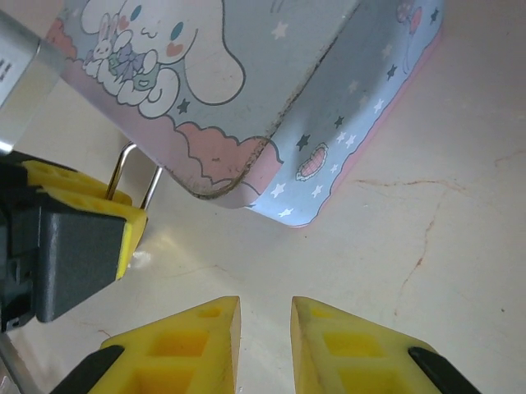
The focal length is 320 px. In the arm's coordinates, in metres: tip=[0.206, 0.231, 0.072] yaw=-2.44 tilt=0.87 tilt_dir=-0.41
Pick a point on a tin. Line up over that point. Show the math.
Tin: at (246, 75)
Spot straight below the gripper: (328, 306)
Gap right in the image ≈ -0.002 m
Gap up in the image ≈ 0.074 m
Image right, in the arm's axes = (cos(yaw), sin(yaw)) = (cos(-2.44), sin(-2.44)) = (-0.764, -0.645)
Image up, in the arm's axes = (-sin(yaw), cos(yaw)) = (0.645, -0.764)
Move = gap right × image right + gap up × image up = -0.002 × (-0.764, -0.645) + 0.074 × (0.645, -0.764) = (0.049, -0.055) m
New position = tip + move = (0.206, 0.231) + (0.049, -0.055) = (0.255, 0.176) m
Distance to move = √(0.049² + (-0.055)²) = 0.074 m
Lined up to begin with (within 0.02 m)? 0.074 ≥ 0.02, so no
